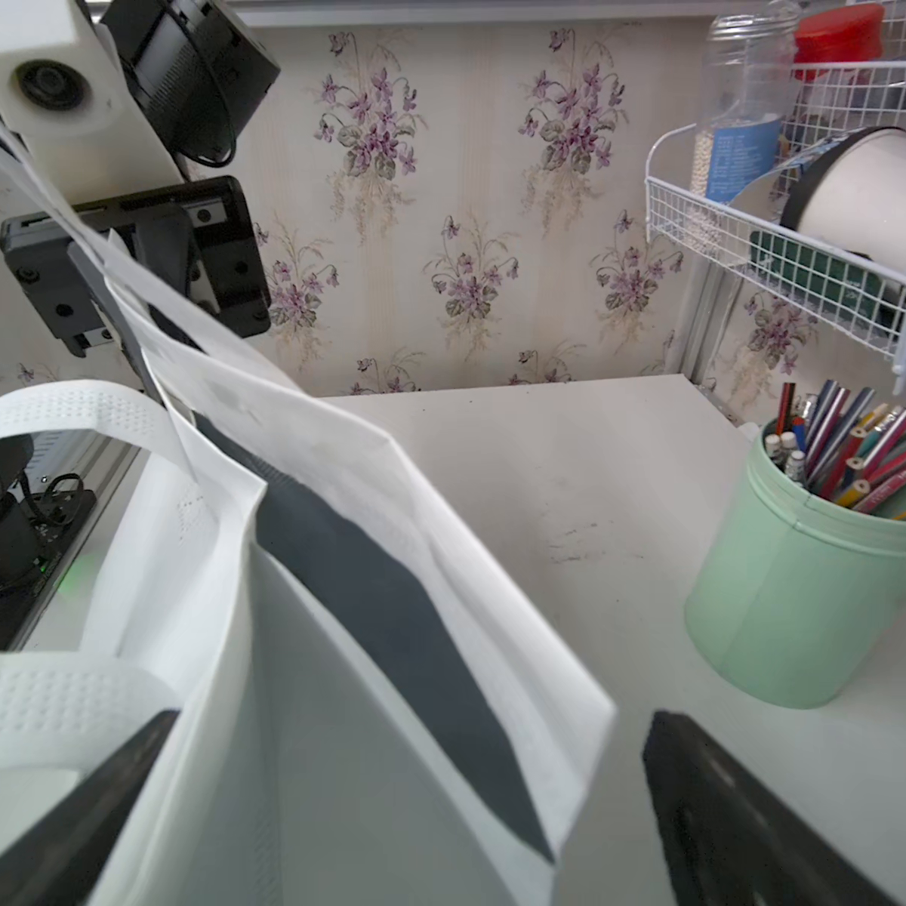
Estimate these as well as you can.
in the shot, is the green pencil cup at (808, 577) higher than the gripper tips yes
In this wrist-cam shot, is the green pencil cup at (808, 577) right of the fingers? yes
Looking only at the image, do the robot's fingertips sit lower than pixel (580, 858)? no
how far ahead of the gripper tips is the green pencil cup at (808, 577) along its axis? 16.9 cm
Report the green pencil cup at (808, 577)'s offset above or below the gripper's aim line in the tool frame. down: 10.3 cm
